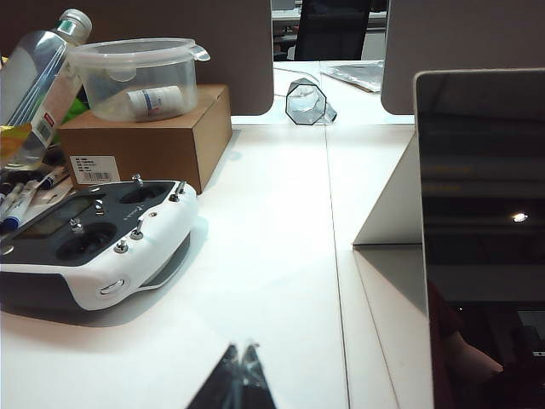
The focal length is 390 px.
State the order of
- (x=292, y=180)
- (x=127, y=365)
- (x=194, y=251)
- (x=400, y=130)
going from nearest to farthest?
(x=127, y=365)
(x=194, y=251)
(x=292, y=180)
(x=400, y=130)

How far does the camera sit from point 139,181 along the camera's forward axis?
0.394 metres

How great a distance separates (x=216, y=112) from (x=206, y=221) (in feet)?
0.680

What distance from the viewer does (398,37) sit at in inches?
26.03

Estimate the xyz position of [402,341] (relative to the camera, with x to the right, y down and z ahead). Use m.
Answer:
(0.093, 0.103, 0.294)

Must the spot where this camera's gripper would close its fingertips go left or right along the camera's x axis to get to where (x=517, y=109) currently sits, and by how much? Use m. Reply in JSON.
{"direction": "right", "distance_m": 0.134}

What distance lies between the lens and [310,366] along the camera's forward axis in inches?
10.85

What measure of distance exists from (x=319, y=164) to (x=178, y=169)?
214 millimetres

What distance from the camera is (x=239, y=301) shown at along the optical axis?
33.3 centimetres

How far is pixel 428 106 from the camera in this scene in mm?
204

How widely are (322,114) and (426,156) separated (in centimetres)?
55.0

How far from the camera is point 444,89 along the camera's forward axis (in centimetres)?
19.7

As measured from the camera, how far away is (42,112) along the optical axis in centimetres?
47.9

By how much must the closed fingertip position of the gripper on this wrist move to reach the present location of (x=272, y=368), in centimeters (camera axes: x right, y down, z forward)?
(0.4, 7.7, 18.0)

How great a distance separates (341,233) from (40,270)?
0.915ft

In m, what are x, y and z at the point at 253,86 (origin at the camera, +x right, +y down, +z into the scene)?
(-0.047, -0.211, 0.685)

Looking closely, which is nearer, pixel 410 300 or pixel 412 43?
pixel 410 300

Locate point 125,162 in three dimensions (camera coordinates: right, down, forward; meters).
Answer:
(-0.194, -0.055, 0.489)

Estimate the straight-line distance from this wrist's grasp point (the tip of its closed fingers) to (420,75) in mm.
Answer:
168

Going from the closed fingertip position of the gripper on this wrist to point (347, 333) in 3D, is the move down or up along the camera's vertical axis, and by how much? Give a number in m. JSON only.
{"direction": "down", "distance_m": 0.062}

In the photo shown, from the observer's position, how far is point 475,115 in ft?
0.678

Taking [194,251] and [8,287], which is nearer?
[8,287]

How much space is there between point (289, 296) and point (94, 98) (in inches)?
13.68

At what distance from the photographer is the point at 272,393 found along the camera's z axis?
0.849 feet

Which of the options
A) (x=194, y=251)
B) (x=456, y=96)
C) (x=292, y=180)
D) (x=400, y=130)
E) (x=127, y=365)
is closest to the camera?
(x=456, y=96)

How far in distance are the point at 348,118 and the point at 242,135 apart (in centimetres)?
22.9
